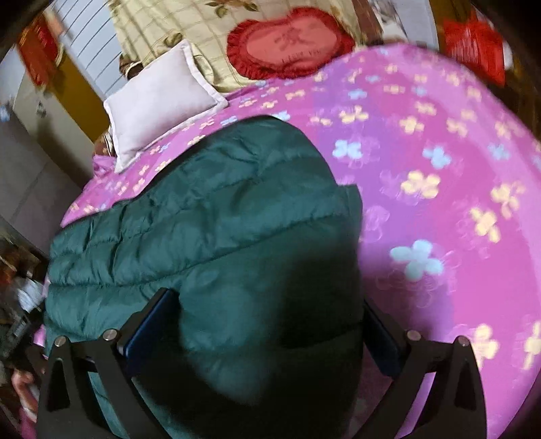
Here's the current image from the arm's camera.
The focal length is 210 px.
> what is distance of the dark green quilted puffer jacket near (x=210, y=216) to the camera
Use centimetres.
11.3 centimetres
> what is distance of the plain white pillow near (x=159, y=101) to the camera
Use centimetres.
49.3 centimetres
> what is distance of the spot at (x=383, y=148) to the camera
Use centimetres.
19.2 centimetres
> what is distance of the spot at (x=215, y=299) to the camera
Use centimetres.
9.1 centimetres
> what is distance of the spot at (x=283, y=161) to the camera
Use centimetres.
11.4 centimetres
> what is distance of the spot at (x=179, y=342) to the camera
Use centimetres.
8.7 centimetres
